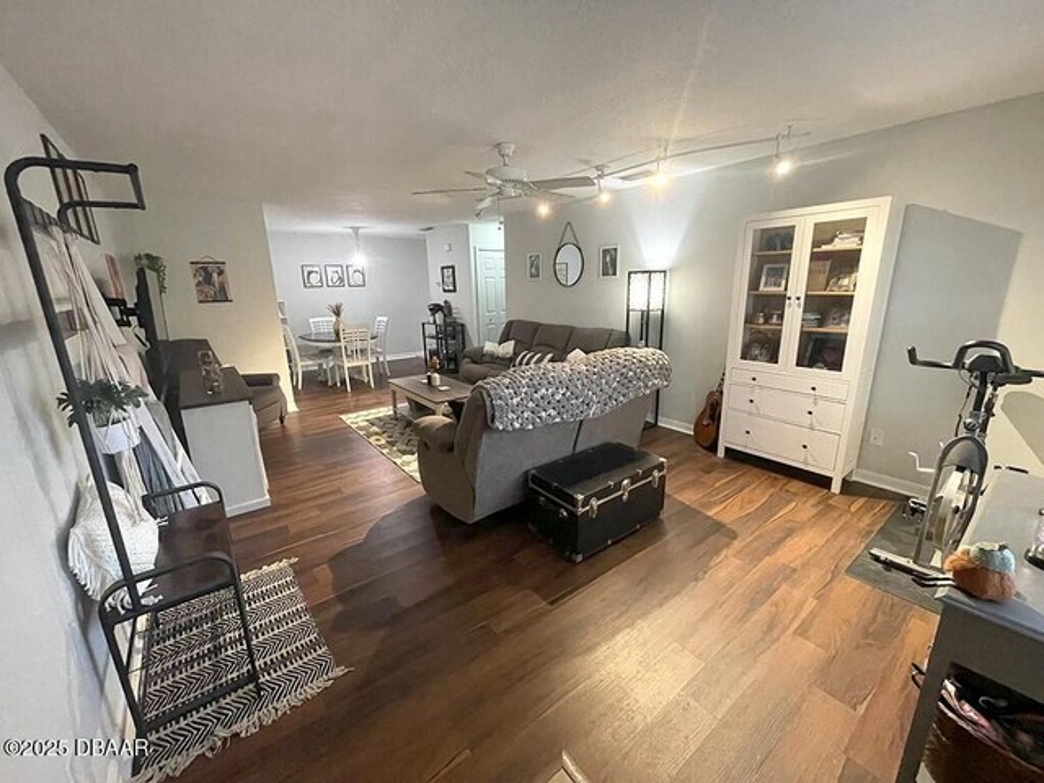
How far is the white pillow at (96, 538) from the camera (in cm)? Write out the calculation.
Opposite edges: (91, 478), (91, 599)
True span ≈ 37.8 cm
Span in pixels = 599 - 478 = 121 px
Focal length ≈ 420 px
Depth = focal length · true span / span in pixels = 420 · 37.8 / 121 = 131.2 cm
